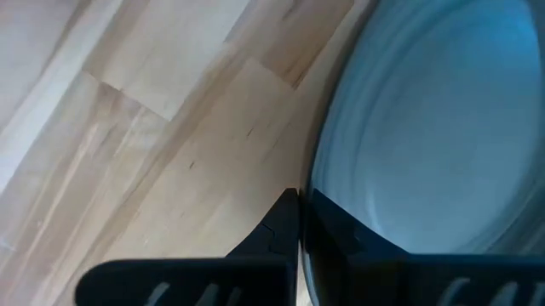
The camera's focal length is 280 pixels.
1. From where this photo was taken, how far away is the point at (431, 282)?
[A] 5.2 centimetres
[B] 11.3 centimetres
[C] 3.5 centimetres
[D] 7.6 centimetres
C
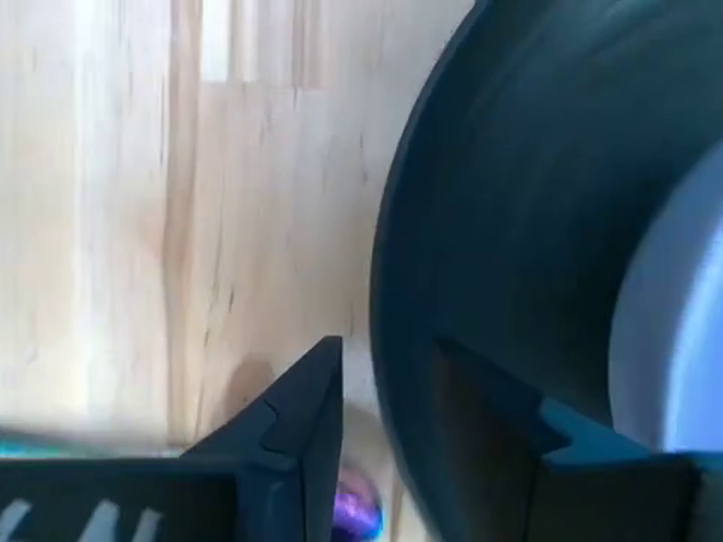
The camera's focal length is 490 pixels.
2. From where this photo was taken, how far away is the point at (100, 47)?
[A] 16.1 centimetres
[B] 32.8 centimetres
A
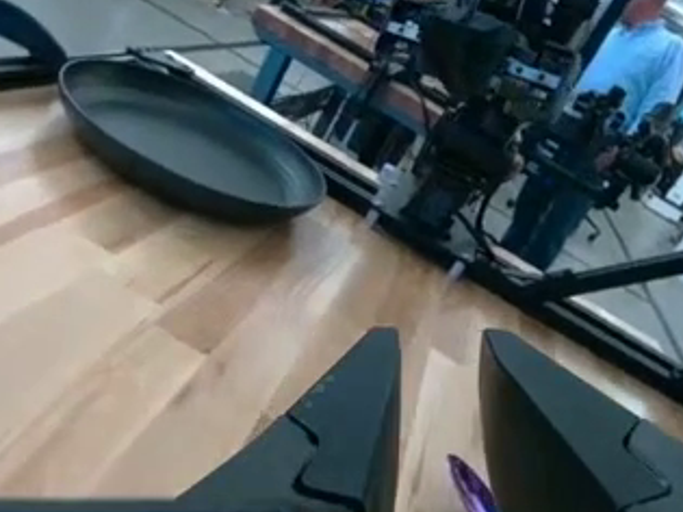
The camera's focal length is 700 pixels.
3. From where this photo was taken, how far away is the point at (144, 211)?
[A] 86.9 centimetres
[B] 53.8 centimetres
B
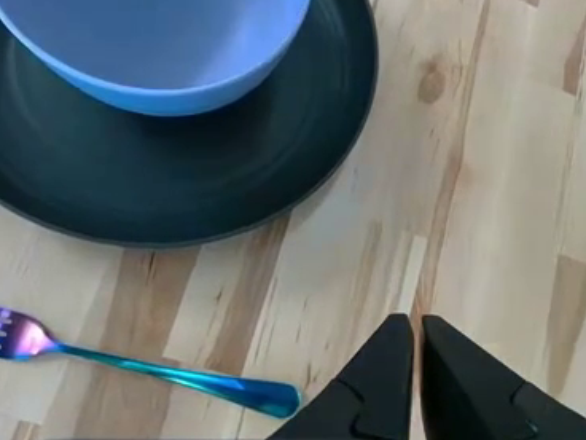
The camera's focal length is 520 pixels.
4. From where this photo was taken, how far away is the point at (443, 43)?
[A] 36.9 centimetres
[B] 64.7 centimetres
A
